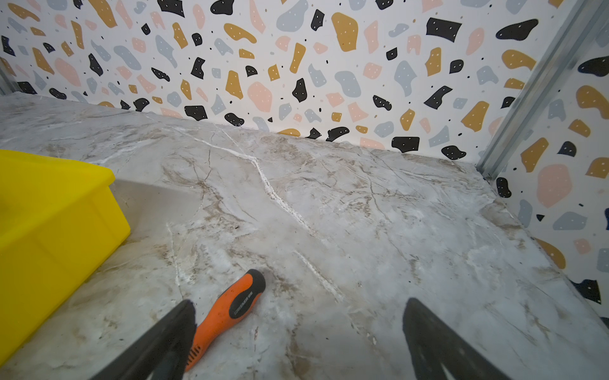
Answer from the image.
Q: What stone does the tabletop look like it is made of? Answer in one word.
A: Marble
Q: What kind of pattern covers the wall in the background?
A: The wall has a terrazzo-like pattern of irregular patches in colours such as mustard, black, pink and grey on white.
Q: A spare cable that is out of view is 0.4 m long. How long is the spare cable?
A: The spare cable is 0.4 m long.
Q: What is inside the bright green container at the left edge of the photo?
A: The container at the left edge is yellow, not green, and its contents can't be seen.
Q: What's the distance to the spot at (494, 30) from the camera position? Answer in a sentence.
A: The spot at (494, 30) is at a depth of 0.342 metres.
